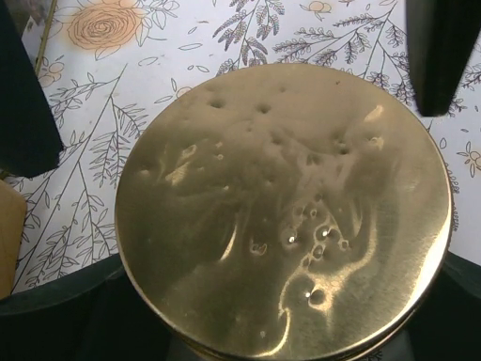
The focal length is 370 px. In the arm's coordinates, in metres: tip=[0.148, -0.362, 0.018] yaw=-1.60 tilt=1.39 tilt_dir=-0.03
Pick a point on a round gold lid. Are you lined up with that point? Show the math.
Round gold lid: pixel (282, 212)
Going straight down, the gripper lands at: (289, 232)
Gap right in the picture ≈ -0.001 m
Gap up in the picture ≈ -0.020 m, ignoring height (the point only appears above the landing spot because of the viewpoint)
Picture right, in the arm's axes = (cos(yaw), sin(yaw)) = (cos(-1.60), sin(-1.60)) = (-0.029, -1.000)
Picture up, in the arm's axes = (-sin(yaw), cos(yaw)) = (1.000, -0.029)
Move = gap right · picture right + gap up · picture up = -0.001 · (-0.029, -1.000) + (-0.020) · (1.000, -0.029) = (-0.020, 0.002) m
Goal = tip + move = (0.148, -0.362) + (-0.020, 0.002) = (0.128, -0.360) m
Length of the move = √((-0.020)² + 0.002²) = 0.02010 m
Lined up (within 0.02 m)? 0.02010 ≥ 0.02, so no
